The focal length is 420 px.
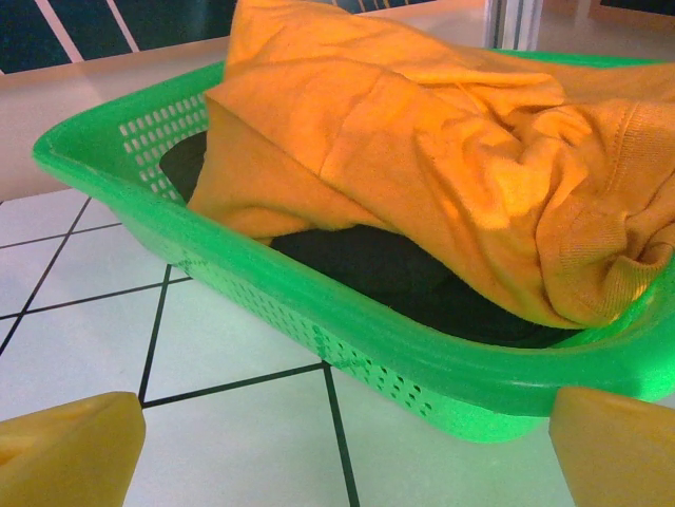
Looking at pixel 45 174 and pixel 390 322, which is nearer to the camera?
pixel 390 322

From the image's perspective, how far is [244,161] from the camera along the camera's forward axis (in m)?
0.197

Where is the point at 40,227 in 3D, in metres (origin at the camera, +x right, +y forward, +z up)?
(-0.274, 0.380, 0.028)

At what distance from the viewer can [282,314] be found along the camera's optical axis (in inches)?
8.38

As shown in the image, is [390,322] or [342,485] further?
[342,485]

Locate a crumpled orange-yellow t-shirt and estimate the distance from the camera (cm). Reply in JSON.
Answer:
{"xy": [443, 158], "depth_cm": 15.2}

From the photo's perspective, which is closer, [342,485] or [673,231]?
[673,231]

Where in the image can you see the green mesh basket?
(348, 322)

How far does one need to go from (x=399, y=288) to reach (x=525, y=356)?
0.066 m

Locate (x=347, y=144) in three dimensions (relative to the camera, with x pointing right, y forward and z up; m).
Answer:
(0.004, 0.164, 0.045)

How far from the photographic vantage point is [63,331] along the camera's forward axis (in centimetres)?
26.7

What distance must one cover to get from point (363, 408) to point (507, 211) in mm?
113

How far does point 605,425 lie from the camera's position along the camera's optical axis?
0.247 ft

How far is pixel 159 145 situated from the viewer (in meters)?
0.336

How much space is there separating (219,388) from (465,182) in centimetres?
16.0

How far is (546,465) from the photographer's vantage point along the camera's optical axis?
169mm

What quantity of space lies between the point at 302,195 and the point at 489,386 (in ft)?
0.355

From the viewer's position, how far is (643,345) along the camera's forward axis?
101 millimetres

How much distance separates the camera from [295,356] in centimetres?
22.9
